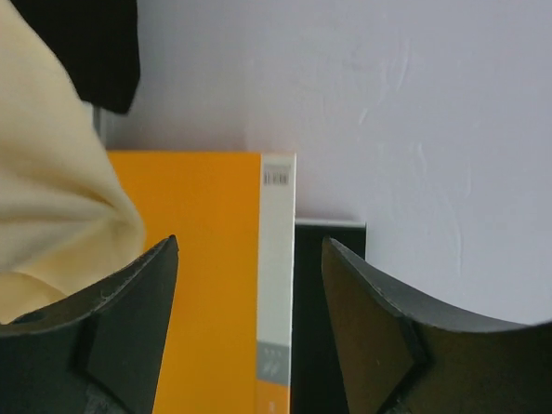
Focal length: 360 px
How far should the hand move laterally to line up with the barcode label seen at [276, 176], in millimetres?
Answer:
right by 26 millimeters
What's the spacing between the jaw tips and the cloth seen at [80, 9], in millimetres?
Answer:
339 millimeters
